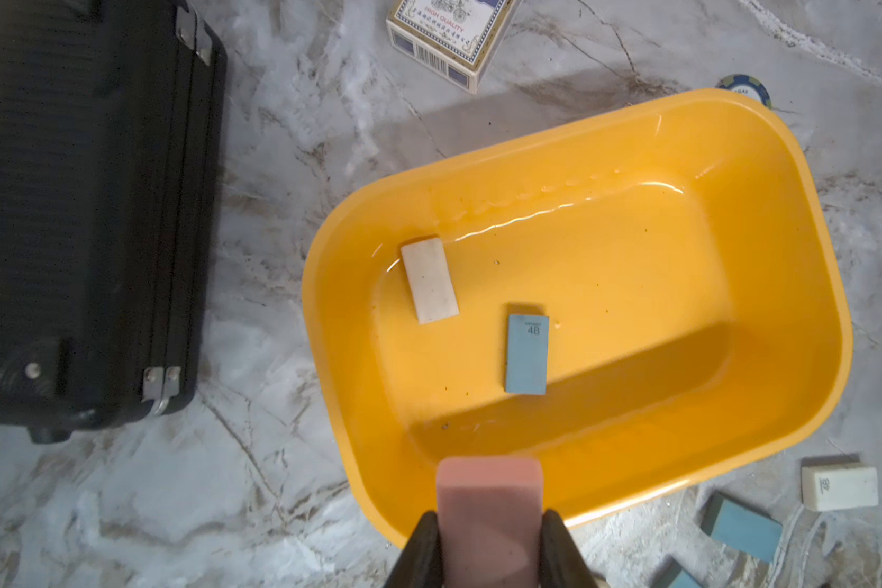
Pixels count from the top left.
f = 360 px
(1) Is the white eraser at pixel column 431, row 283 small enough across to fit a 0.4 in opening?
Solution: No.
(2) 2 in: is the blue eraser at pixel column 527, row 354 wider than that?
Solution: No.
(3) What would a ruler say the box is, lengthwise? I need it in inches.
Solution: 9.4 in.
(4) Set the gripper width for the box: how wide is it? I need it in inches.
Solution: 6.4 in.
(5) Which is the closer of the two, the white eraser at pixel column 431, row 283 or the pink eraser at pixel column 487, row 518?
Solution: The pink eraser.
